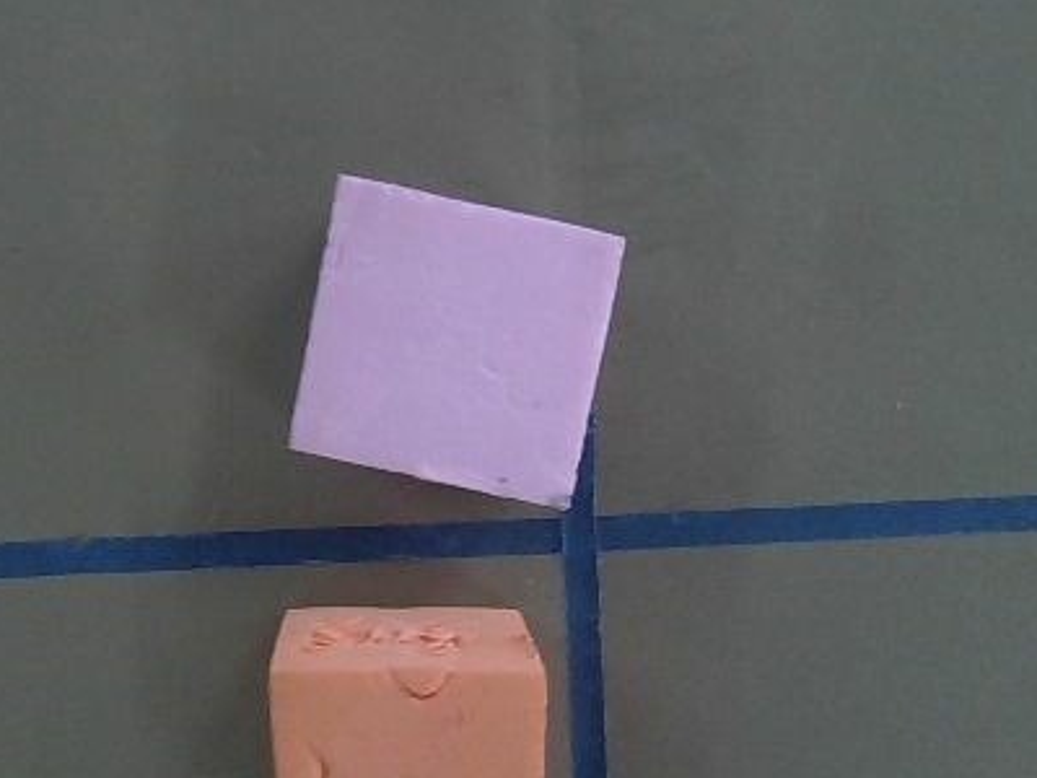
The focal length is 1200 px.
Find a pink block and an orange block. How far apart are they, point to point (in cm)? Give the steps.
Pink block: at (460, 312), depth ≈ 25.6 cm
Orange block: at (408, 709), depth ≈ 25.9 cm
Gap in the image plane ≈ 8.6 cm
Depth gap = 25.9 − 25.6 = 0.3 cm
Straight-line distance = √(gap in the image plane² + depth gap²) = √(8.6² + 0.3²) = 8.6 cm
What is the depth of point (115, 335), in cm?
31.4
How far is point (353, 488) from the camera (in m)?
0.319
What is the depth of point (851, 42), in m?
0.313
